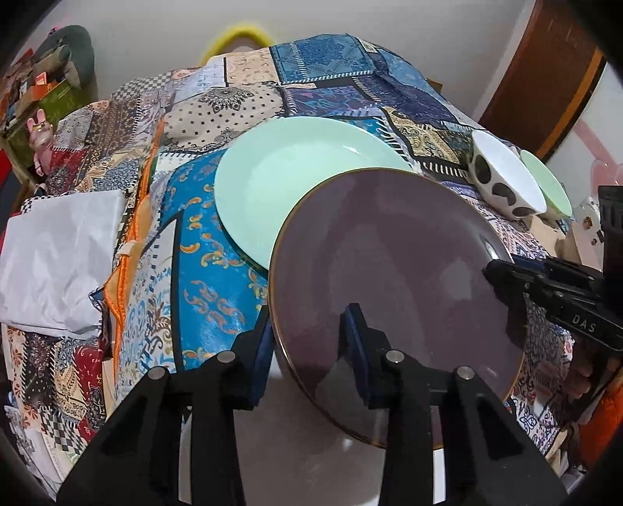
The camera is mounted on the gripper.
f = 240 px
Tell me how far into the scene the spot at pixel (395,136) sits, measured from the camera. 24.1 cm.
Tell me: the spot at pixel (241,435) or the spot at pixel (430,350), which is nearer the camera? The spot at pixel (241,435).
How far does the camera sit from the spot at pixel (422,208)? 16.6 cm.
